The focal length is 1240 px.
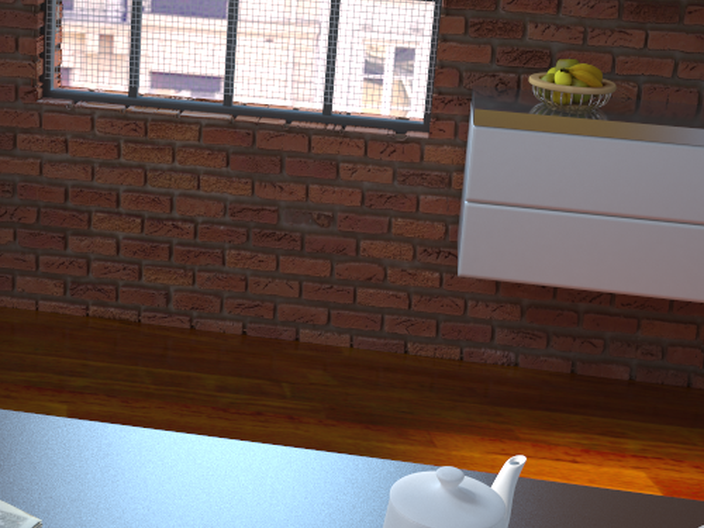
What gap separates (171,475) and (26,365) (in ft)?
7.99

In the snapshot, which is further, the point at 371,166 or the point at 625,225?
the point at 371,166

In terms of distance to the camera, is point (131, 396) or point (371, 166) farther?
point (371, 166)

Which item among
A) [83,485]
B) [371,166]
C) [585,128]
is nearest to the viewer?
[83,485]

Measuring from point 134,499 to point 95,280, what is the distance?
2.79 m

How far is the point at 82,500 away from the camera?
124 centimetres

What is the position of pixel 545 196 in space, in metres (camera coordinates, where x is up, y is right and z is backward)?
(0.19, 0.52, -3.40)

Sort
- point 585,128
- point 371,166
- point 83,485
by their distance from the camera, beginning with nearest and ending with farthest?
1. point 83,485
2. point 585,128
3. point 371,166

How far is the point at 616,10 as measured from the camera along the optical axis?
355cm

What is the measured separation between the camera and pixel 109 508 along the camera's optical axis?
1.23m

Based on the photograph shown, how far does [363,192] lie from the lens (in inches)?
150

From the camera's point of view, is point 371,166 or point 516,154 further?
point 371,166

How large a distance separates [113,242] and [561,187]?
4.66 feet

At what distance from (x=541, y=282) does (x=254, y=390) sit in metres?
0.87

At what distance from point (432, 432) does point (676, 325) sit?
89 centimetres

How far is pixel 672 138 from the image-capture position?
3.32 meters

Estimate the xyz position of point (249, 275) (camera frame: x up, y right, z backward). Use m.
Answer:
(-0.03, -0.32, -3.92)

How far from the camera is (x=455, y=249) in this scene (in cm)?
383

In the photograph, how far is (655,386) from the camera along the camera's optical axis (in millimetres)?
3888

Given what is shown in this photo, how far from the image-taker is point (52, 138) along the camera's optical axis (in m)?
3.81

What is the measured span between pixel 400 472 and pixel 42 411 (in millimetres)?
2192

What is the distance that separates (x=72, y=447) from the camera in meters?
1.33

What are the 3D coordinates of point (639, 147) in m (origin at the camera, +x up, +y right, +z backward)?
(0.31, 0.76, -3.34)
